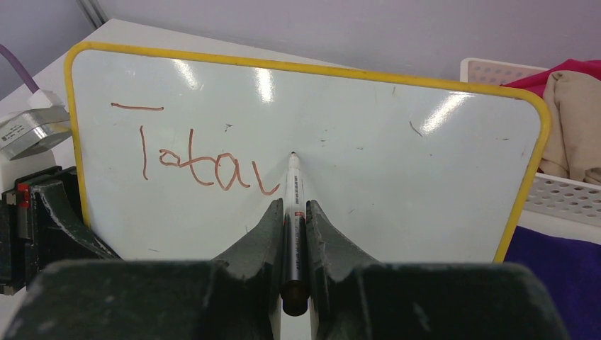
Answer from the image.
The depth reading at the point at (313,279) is 89 millimeters.
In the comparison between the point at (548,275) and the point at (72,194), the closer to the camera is the point at (72,194).
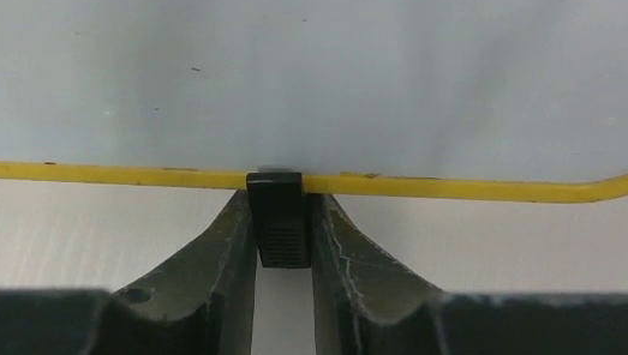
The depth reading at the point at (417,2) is 99 millimeters.
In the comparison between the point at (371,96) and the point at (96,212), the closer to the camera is the point at (371,96).
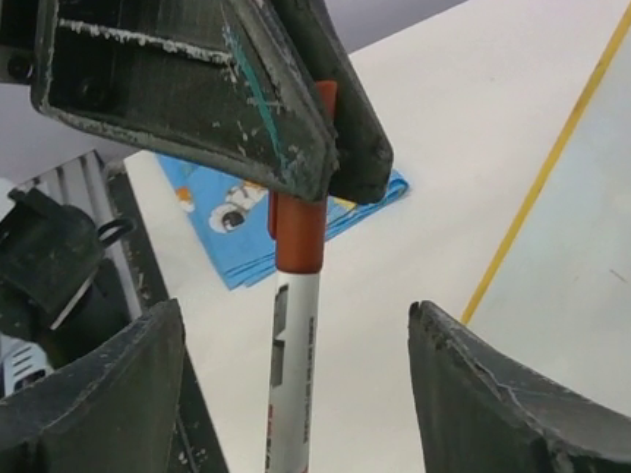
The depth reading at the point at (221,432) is 444 millimeters.
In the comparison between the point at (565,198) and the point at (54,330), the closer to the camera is the point at (565,198).
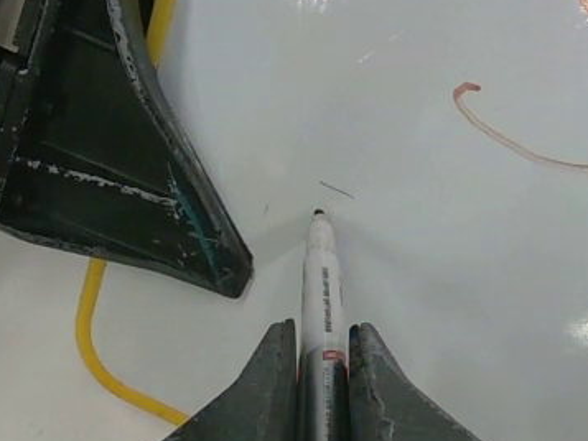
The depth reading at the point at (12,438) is 281 millimeters.
